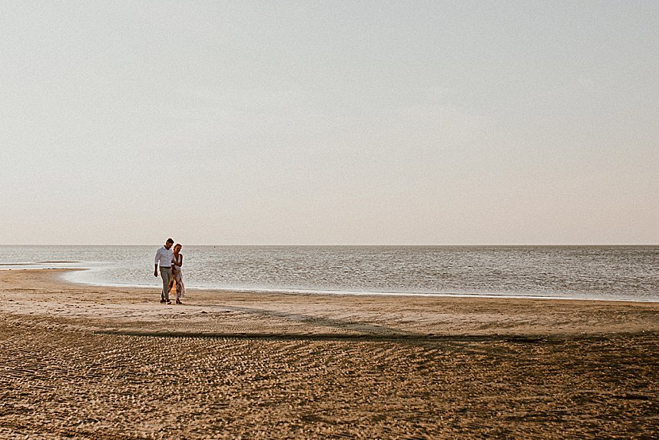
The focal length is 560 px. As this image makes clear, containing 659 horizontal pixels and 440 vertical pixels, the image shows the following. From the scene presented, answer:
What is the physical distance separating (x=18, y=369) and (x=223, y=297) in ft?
41.5

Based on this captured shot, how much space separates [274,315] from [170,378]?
637 cm

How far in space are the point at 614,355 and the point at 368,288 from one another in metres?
20.0

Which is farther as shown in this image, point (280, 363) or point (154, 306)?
point (154, 306)

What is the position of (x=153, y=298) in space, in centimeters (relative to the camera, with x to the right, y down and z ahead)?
(-589, 260, 1882)

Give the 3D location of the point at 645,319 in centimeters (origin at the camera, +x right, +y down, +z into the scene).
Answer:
(710, 223, 1278)

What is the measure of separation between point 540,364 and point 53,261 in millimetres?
74667

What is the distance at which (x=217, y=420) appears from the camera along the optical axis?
17.1 ft

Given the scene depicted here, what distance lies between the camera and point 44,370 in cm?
708

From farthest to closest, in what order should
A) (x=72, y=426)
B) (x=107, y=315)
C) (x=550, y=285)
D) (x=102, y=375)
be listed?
(x=550, y=285), (x=107, y=315), (x=102, y=375), (x=72, y=426)

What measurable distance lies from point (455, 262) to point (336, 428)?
64.5m

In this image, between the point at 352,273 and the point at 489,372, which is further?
the point at 352,273

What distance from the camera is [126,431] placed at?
16.1 feet

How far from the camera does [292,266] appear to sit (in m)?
57.0

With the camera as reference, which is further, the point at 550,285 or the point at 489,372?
the point at 550,285

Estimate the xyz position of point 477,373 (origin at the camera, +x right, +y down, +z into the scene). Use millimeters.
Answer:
(1840, 1907, 7108)

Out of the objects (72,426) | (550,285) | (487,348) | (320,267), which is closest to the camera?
(72,426)

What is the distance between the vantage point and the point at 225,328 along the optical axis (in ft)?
35.4

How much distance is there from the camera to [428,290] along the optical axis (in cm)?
2608

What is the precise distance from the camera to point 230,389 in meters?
6.31

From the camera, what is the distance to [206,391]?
623 centimetres

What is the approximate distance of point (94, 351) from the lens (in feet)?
27.3

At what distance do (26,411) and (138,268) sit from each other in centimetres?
5012
